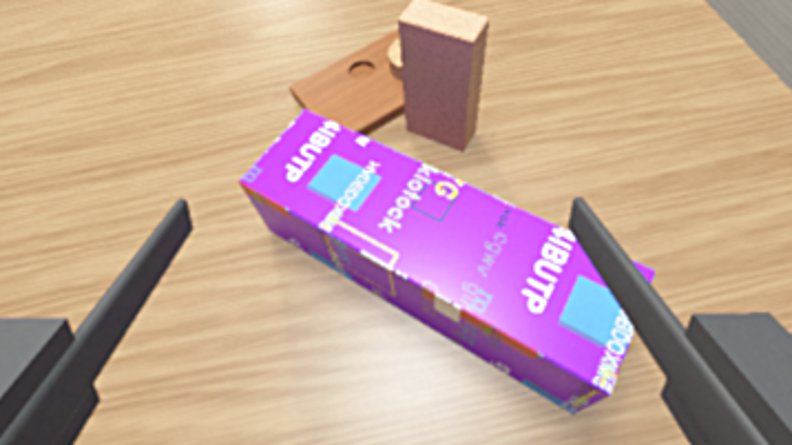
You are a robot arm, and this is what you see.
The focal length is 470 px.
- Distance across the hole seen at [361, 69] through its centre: 1.7 centimeters
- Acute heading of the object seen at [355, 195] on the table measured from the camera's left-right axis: 32°
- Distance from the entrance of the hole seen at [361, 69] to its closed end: 0.5 centimeters
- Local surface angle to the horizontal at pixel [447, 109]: 90°
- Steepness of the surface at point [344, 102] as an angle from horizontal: 0°
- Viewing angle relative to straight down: 28°
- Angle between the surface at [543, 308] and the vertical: 90°
